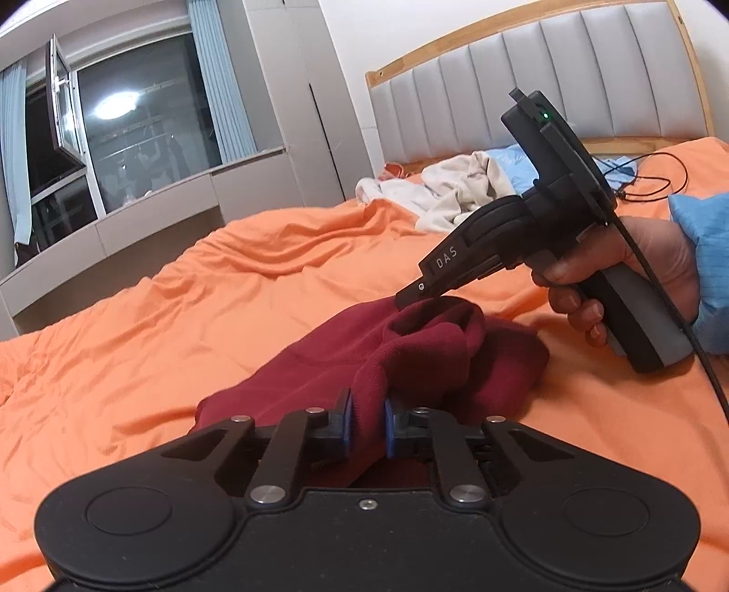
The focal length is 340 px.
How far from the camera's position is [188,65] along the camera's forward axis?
1886 millimetres

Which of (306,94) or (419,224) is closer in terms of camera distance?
(419,224)

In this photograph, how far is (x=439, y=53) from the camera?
1.073 meters

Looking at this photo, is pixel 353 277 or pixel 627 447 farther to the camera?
pixel 353 277

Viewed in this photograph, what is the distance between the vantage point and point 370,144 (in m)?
1.996

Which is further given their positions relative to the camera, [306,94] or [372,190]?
[306,94]

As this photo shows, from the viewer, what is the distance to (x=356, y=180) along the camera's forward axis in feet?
6.696

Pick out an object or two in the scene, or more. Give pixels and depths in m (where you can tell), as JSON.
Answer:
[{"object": "grey padded headboard", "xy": [524, 82], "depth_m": 0.846}, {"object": "orange bed sheet", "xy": [182, 319], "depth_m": 0.686}, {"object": "dark red garment", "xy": [410, 355]}, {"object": "black cable", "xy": [647, 178]}]

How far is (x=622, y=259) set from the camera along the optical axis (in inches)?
6.53

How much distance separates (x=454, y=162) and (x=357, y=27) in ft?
4.882

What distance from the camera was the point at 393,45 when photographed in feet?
4.595

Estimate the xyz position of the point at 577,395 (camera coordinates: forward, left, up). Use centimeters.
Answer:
(19.2, -13.9, -5.5)

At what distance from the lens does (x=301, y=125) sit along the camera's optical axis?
1.767 m

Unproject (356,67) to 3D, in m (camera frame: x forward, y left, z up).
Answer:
(1.699, 0.077, 1.521)

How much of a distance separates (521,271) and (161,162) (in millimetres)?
2602

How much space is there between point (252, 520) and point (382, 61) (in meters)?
2.074

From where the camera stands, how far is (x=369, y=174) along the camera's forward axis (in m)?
2.077

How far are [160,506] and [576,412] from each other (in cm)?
21.8
